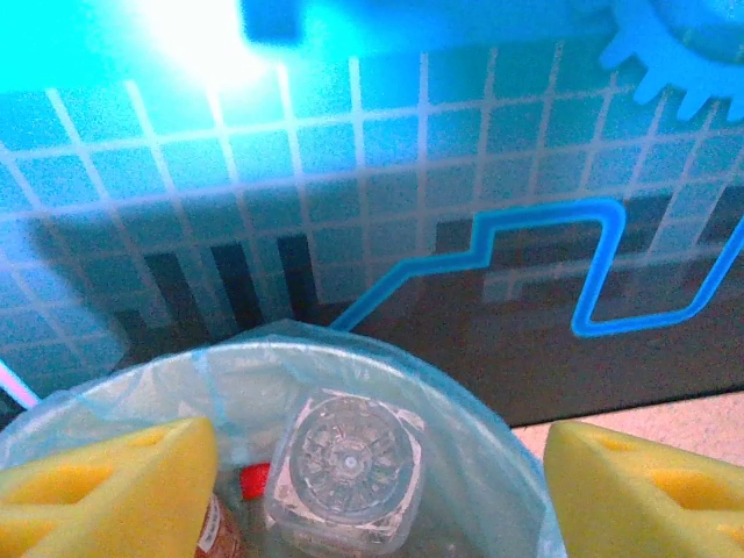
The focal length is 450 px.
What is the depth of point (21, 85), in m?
0.216
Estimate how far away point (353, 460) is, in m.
0.210
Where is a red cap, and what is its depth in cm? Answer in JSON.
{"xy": [254, 476], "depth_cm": 26.1}
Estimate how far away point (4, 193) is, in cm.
24.9
